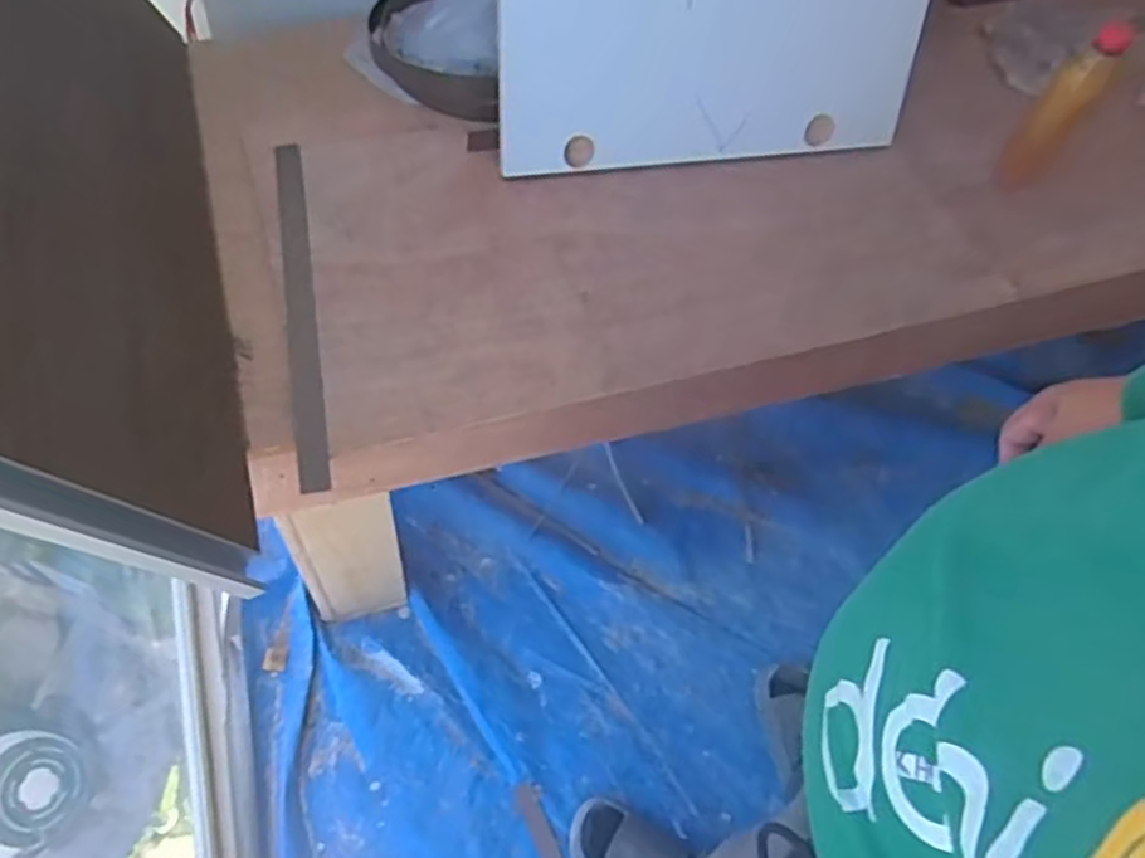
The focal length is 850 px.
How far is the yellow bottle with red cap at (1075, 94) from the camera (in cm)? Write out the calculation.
Opposite edges: (1128, 21), (1004, 184)
True span ≈ 21.5 cm
Span in pixels = √((1128 - 1004)² + (184 - 21)²) = 205 px
Depth = focal length × true span / span in pixels = 850 × 21.5 / 205 = 89.1 cm
